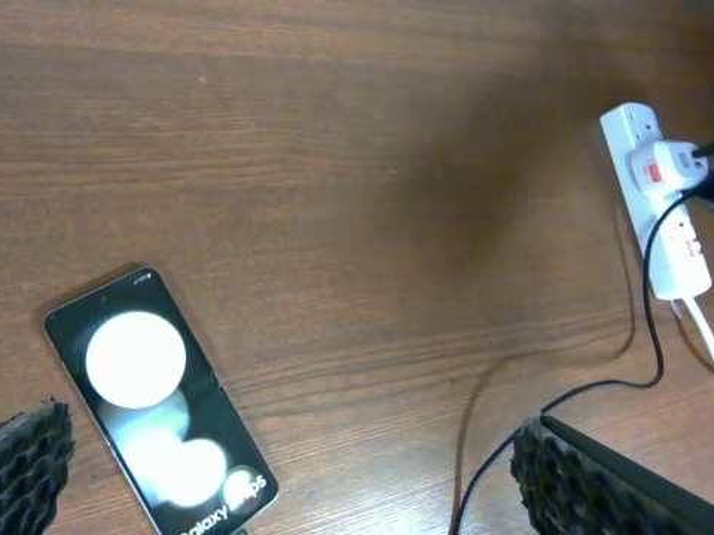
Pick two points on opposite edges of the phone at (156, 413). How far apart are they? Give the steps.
Real size ~ 6.9 cm
Edge pixels: (108, 441), (216, 380)
Apparent size = sqrt((216 - 108)**2 + (441 - 380)**2) = 124 px
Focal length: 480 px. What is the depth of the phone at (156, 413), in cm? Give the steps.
Depth = focal length * real size / apparent size = 480 * 6.9 / 124 = 26.7 cm
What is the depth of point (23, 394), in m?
0.265
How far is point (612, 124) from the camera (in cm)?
50.7
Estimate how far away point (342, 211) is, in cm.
37.0
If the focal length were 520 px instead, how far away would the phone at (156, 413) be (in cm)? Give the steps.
Depth = focal length * real size / apparent size = 520 * 6.9 / 124 = 28.9 cm
